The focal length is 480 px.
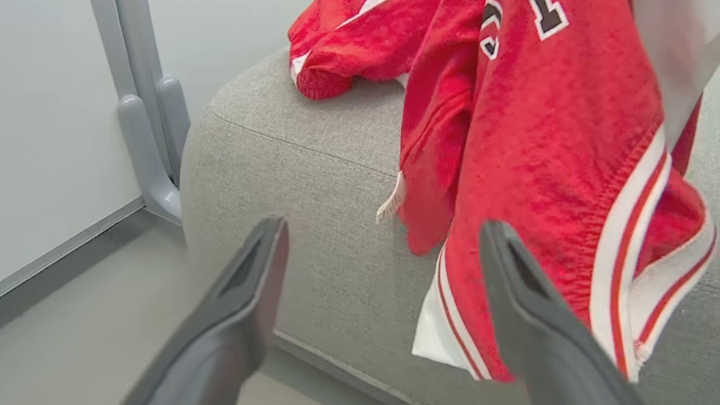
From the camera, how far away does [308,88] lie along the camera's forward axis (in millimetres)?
443

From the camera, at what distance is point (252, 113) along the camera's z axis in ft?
1.545

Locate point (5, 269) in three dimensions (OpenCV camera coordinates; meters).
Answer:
(-0.480, 0.090, 0.639)

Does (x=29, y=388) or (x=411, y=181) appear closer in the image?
(x=411, y=181)

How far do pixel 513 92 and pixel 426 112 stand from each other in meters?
0.064

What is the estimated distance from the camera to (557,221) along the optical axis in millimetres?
209

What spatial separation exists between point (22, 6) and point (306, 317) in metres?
0.493

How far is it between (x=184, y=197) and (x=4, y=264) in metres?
0.320

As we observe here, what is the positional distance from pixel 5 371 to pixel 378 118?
595 millimetres

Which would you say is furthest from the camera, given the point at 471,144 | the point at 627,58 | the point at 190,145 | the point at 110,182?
the point at 110,182

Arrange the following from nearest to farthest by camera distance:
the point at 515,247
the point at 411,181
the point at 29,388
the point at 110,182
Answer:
1. the point at 515,247
2. the point at 411,181
3. the point at 29,388
4. the point at 110,182

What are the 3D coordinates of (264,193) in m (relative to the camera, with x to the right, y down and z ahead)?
(-0.086, -0.009, 0.445)

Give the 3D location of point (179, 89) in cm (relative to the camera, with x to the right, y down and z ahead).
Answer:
(-29.1, -18.4, 79.8)

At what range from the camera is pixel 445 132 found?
0.263m

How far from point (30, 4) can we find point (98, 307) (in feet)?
1.347

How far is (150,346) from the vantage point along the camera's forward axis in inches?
25.67

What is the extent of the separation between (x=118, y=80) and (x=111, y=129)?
0.234ft

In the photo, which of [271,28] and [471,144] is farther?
[271,28]

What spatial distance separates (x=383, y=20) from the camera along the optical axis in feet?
1.354

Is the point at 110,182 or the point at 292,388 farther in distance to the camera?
the point at 110,182

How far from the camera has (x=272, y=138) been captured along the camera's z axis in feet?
1.476

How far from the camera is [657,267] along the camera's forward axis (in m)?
0.208

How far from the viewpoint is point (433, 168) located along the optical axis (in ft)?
0.901
